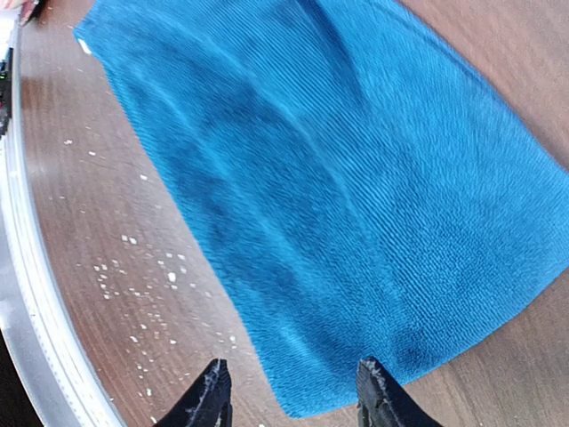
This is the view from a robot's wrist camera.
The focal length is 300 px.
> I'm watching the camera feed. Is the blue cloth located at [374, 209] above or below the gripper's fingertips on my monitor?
In the image, the blue cloth located at [374, 209] is above the gripper's fingertips.
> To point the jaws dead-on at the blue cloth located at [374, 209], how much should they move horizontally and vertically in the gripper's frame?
The gripper should go 2.8 centimeters right and 4.6 centimeters up.
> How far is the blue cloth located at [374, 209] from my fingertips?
The gap is 6.3 centimeters.
